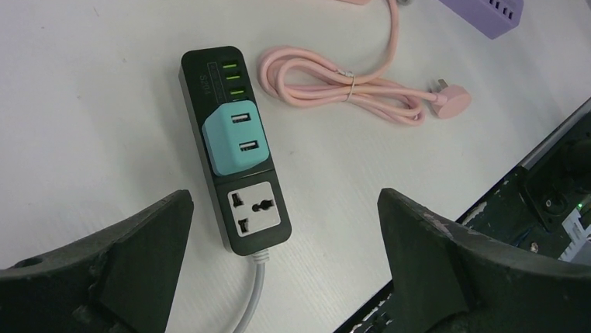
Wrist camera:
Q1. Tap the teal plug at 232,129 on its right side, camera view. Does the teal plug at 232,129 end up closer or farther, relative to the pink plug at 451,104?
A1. farther

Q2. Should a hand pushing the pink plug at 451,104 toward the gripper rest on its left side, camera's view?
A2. no

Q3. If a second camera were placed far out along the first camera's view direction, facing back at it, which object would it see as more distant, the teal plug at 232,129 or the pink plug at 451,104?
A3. the teal plug

